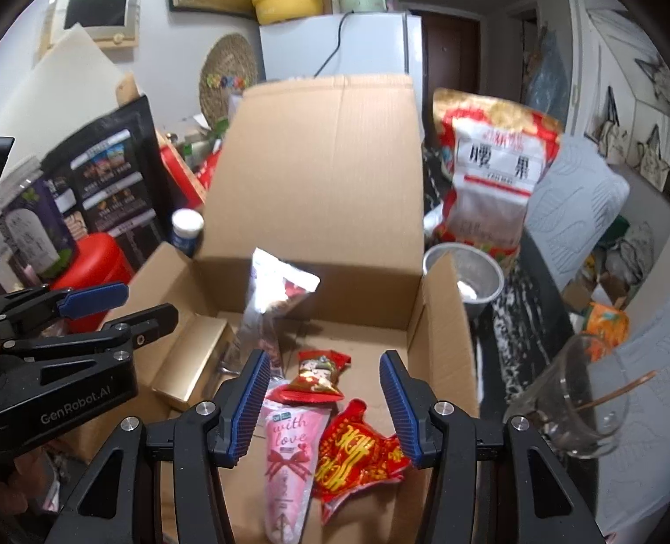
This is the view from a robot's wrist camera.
[request] Report the depth value at pixel [448, 141].
[reply] 28.1 centimeters
[request] Pixel [235, 391] is how far from pixel [260, 264]?
[reply] 16.9 centimeters
[request] Does pixel [186, 383] appear closer to the camera than pixel [235, 391] in this picture?
[reply] no
[request] What's nearer the camera in this picture, pixel [130, 288] or pixel [496, 386]?
[reply] pixel [130, 288]
[request] Would you say pixel [109, 196] sits under 50 centimeters away from the camera?
[reply] yes
[request] Depth to pixel [260, 264], please.
[reply] 24.1 centimeters
[request] What distance separates pixel [109, 196] from pixel [496, 386]?
[reply] 47.5 centimeters
